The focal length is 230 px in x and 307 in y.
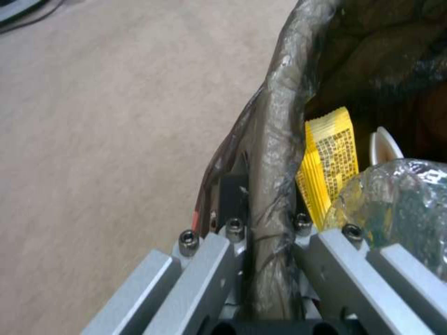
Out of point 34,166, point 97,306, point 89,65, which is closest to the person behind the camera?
point 97,306

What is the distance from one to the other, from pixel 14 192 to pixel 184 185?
0.42m

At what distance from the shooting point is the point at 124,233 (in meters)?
0.48

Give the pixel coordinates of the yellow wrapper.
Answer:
(331, 153)

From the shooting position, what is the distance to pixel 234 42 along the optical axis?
2.566 feet

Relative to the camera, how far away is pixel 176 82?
0.71 m

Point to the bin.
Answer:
[275, 135]

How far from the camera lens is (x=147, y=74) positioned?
74.3cm

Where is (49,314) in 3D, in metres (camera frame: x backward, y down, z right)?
(-0.415, 0.200, -0.319)

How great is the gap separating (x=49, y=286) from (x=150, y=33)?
0.71m

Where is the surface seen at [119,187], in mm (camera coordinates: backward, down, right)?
(-536, 32, -244)

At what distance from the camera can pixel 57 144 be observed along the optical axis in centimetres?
61.9

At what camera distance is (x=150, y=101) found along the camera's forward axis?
0.68 meters

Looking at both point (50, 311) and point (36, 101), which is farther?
point (36, 101)

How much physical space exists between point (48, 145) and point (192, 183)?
1.400 ft

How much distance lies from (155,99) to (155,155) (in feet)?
0.55

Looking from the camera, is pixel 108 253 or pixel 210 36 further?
pixel 210 36

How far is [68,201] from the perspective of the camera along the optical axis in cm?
52.8

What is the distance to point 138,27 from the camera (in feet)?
2.94
